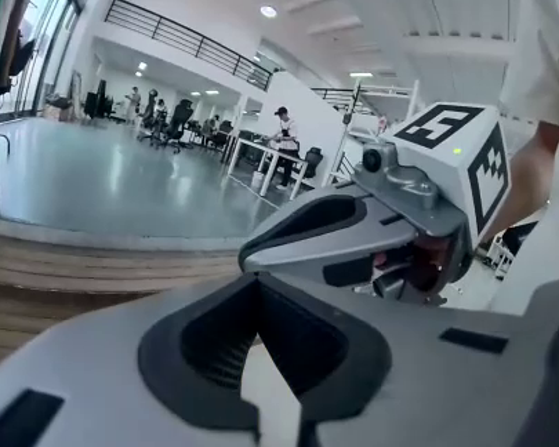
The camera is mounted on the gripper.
Prompt: Point [254, 113] is how far from the camera? Spell it out.
Response: six hundred ninety-eight centimetres

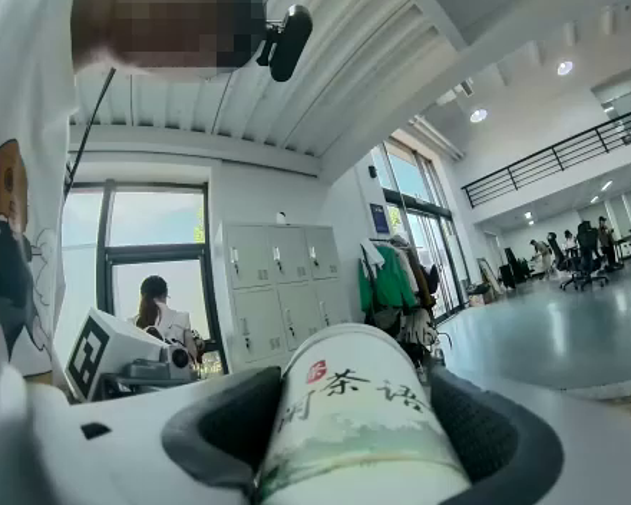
Prompt: Point [326, 322] is how far from the camera? Spell it out.
Response: one hundred fifty-six centimetres

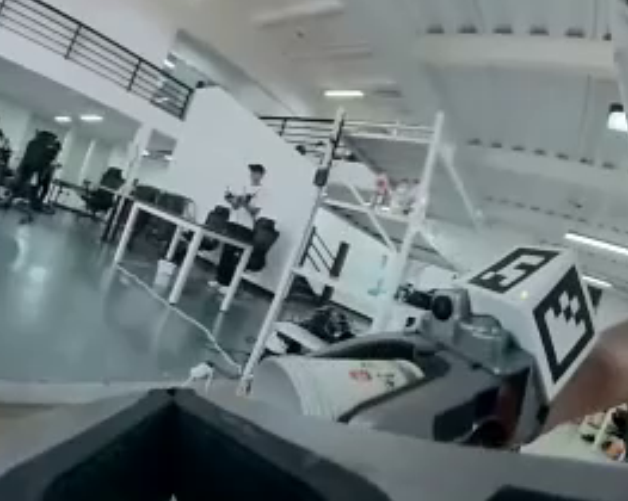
Prompt: Point [476, 106] is how far from the camera? Spell it out.
Response: three hundred forty-two centimetres

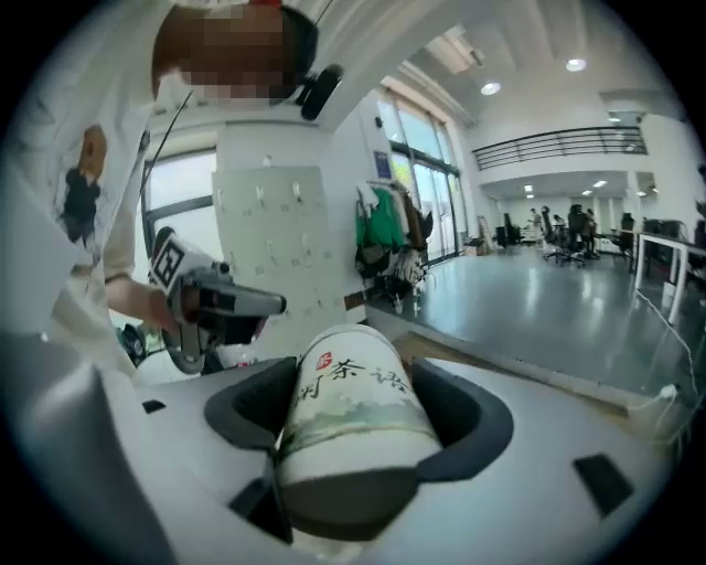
Prompt: Point [290, 252] is how far from the camera? Spell it out.
Response: one hundred twenty-eight centimetres

